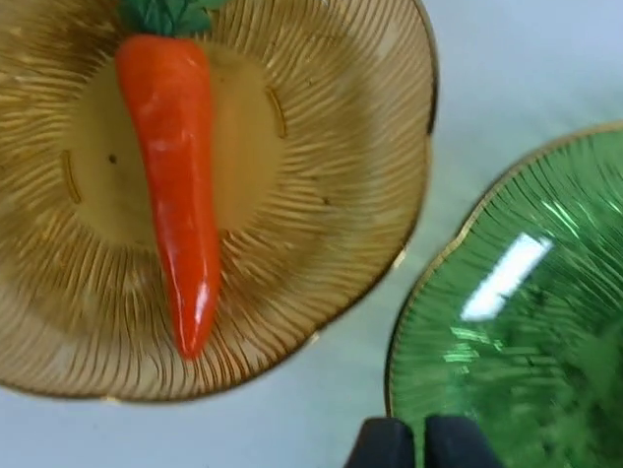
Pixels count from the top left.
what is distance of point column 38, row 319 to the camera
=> 385 millimeters
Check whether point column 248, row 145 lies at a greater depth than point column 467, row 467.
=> yes
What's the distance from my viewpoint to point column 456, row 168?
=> 377 millimeters
